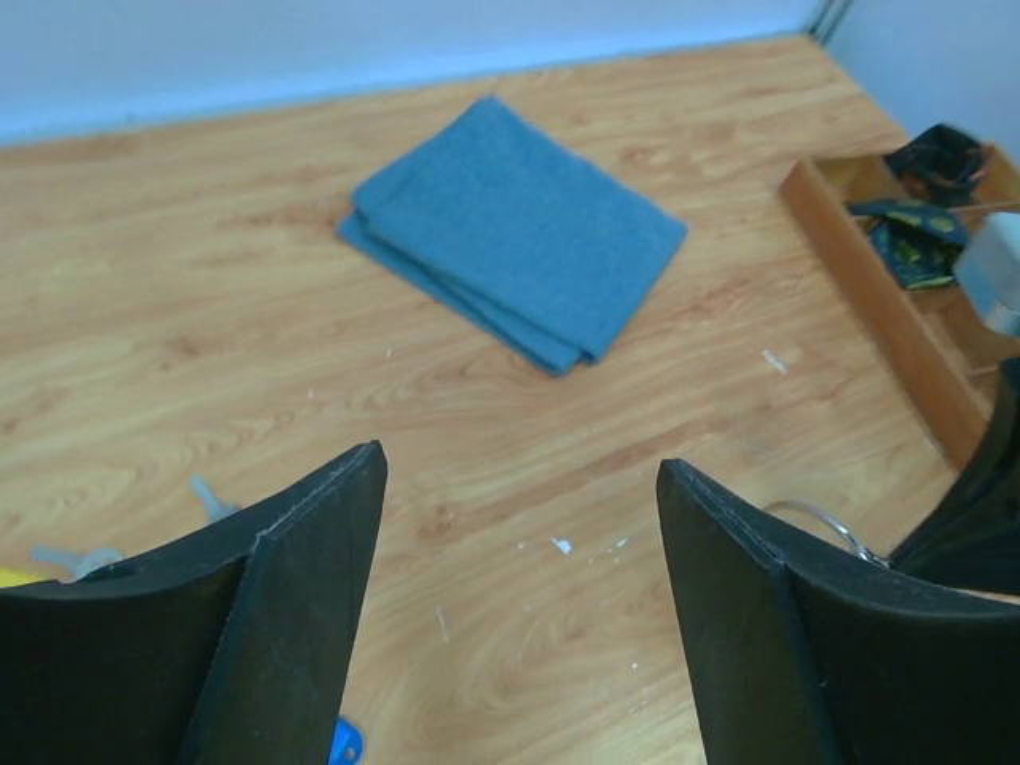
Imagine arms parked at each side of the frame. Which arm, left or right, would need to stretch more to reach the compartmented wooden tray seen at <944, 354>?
Left
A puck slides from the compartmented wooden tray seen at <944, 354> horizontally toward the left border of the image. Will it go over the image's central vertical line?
Yes
